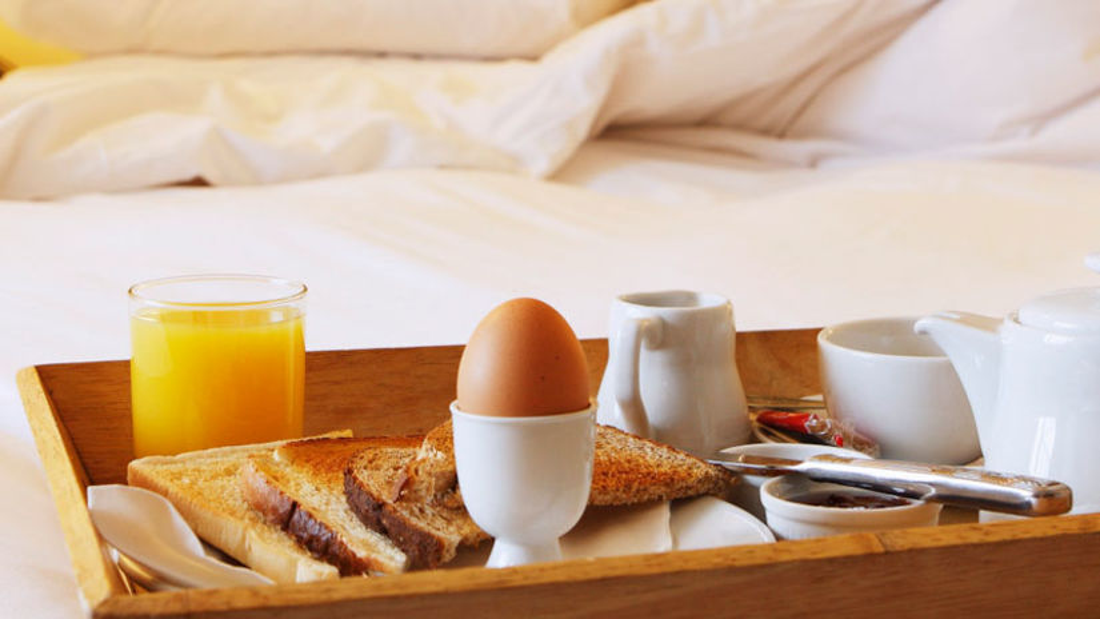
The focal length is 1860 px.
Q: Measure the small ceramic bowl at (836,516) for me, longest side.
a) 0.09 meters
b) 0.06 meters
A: b)
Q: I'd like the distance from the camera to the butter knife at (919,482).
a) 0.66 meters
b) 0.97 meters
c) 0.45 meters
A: a)
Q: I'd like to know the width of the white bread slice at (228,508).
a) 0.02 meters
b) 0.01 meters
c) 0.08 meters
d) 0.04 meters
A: c)
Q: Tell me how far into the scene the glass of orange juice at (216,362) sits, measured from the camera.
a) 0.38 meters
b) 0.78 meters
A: b)
